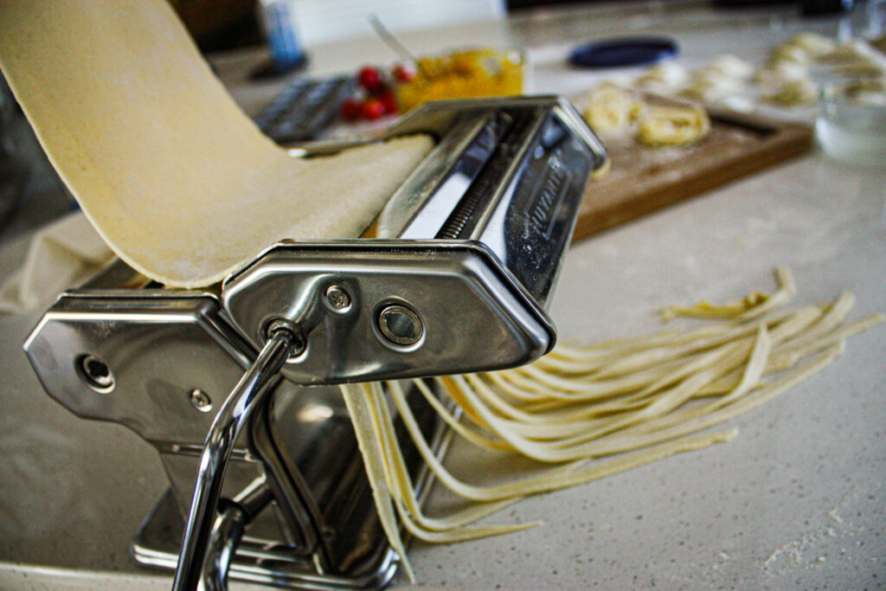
Input: The pasta machine side panel at pixel <376, 285> is how far from the camera?
Output: about 395 mm
Input: The wooden cutting board is how far from the camera?
Output: about 711 mm
Input: The pastry piece at pixel <673, 125> is how far from the camera?
Output: about 754 mm
Input: The yellow food in glass bowl is how far from the camera?
Output: about 813 mm
Input: Point <16, 59> is how far from the camera?
Output: about 421 mm
Input: Point <118, 507> is how far from the camera?
Output: about 533 mm
